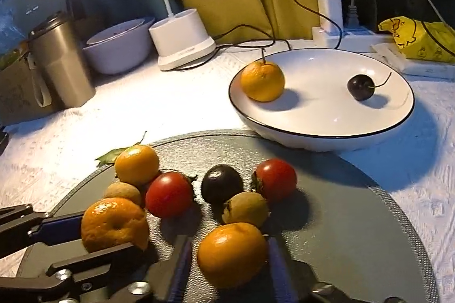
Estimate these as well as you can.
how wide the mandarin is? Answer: Approximately 0.044 metres.
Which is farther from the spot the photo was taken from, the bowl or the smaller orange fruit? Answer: The bowl.
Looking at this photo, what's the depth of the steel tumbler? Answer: Approximately 0.296 metres.
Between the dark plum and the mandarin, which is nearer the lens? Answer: The dark plum.
